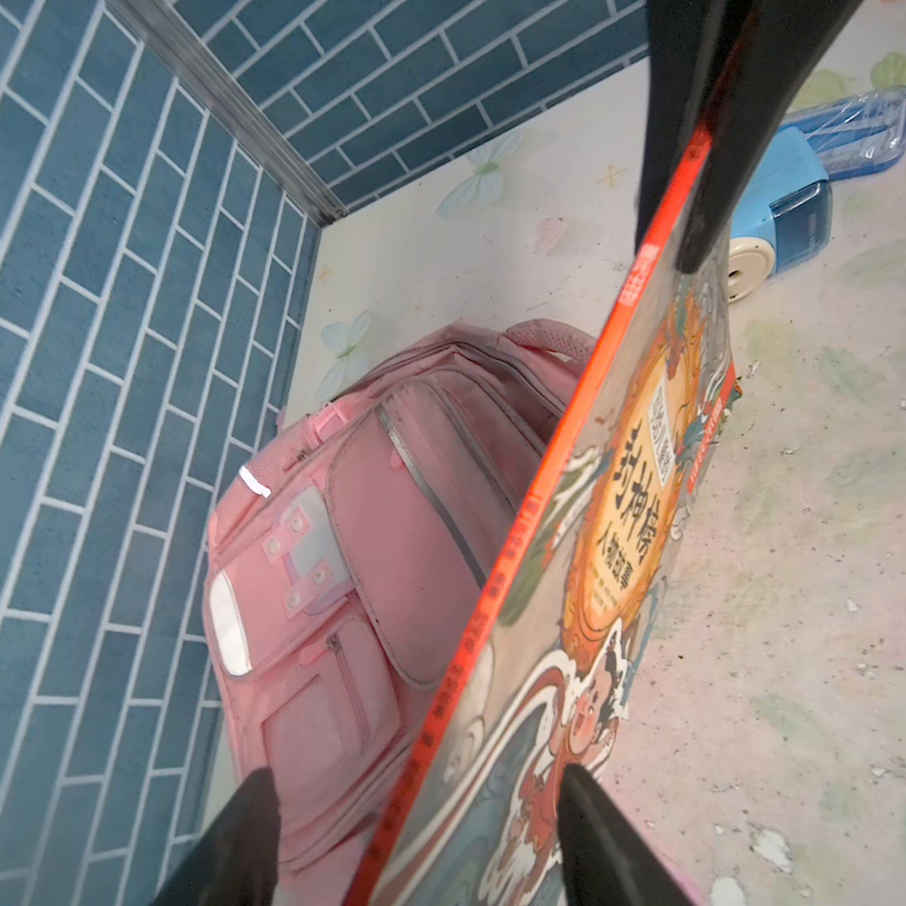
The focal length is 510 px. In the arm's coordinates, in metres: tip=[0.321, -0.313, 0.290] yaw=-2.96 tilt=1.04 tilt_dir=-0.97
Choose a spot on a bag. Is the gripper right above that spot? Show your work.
Bag: at (362, 523)
Spot straight below the gripper: (675, 759)
Gap right in the picture ~ -0.203 m
Gap up in the picture ~ 0.169 m
Picture right, in the arm's axes = (cos(yaw), sin(yaw)) = (cos(-2.96), sin(-2.96)) = (-0.984, -0.181)
Picture up, in the arm's axes = (-sin(yaw), cos(yaw)) = (0.181, -0.984)
Move = gap right * picture right + gap up * picture up = -0.203 * (-0.984, -0.181) + 0.169 * (0.181, -0.984) = (0.230, -0.130) m
Target = tip + move = (0.321, -0.313) + (0.230, -0.130) = (0.551, -0.443) m
Distance to move = sqrt(0.230**2 + (-0.130)**2) = 0.264 m
Lined up (within 0.02 m)? 0.264 >= 0.02, so no
